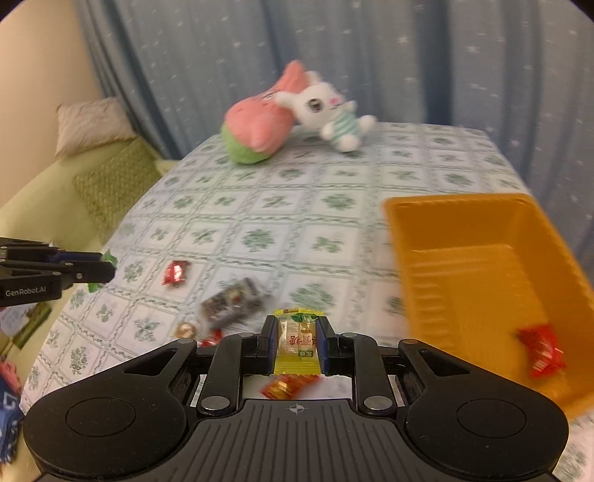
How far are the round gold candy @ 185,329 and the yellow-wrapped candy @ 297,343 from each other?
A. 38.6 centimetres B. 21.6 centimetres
B. 21.6 centimetres

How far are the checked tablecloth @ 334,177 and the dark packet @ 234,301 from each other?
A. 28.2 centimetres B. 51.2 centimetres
A. 28.2 centimetres

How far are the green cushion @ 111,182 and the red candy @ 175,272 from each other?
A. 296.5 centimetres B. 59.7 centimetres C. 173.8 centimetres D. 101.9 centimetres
D. 101.9 centimetres

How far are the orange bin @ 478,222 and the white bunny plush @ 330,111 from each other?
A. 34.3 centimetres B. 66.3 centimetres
A. 34.3 centimetres

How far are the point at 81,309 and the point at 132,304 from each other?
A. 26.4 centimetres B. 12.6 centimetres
B. 12.6 centimetres

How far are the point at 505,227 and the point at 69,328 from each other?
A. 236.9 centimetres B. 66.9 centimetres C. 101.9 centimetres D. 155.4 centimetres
B. 66.9 centimetres

